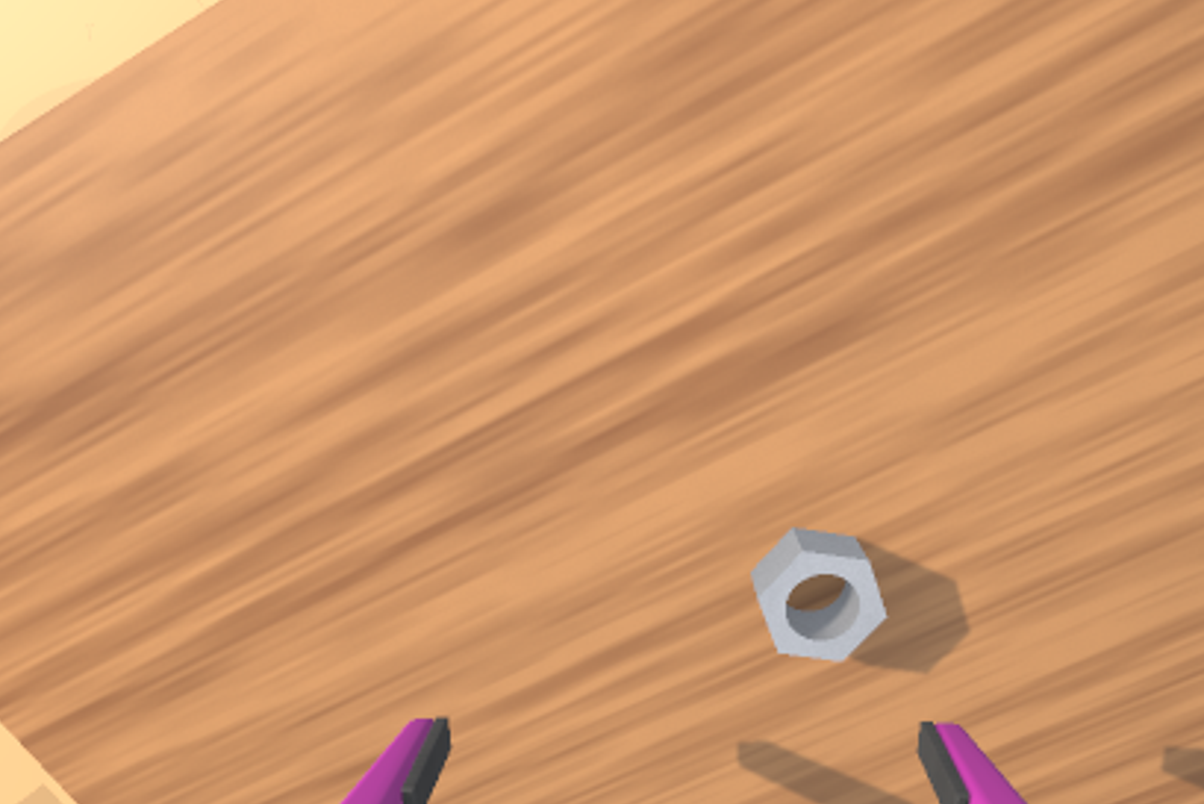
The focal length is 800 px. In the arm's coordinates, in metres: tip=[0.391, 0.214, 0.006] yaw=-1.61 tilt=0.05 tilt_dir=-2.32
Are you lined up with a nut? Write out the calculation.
Nut: pixel (825, 622)
Going straight down, the gripper lands at: (675, 630)
Error right in the picture ~ 0.035 m
Error up in the picture ~ 0.004 m
Picture right, in the arm's axes = (cos(yaw), sin(yaw)) = (cos(-1.61), sin(-1.61)) = (-0.039, -0.999)
Picture up, in the arm's axes = (-sin(yaw), cos(yaw)) = (0.999, -0.039)
Move = error right * picture right + error up * picture up = 0.035 * (-0.039, -0.999) + 0.004 * (0.999, -0.039) = (0.003, -0.035) m
Goal = tip + move = (0.391, 0.214) + (0.003, -0.035) = (0.394, 0.179) m
Distance to move = sqrt(0.003**2 + (-0.035)**2) = 0.035 m
Lined up (within 0.02 m)? 0.035 >= 0.02, so no
